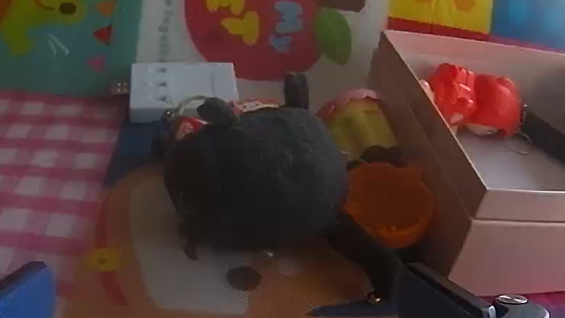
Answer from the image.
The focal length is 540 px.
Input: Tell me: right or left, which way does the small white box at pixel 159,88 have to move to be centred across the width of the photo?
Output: right
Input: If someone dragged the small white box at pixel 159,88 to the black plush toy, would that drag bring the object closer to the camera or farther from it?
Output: closer
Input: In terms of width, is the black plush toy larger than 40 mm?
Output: yes
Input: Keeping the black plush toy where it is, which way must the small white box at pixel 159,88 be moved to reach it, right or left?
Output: right
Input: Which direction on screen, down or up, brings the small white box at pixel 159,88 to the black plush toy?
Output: down
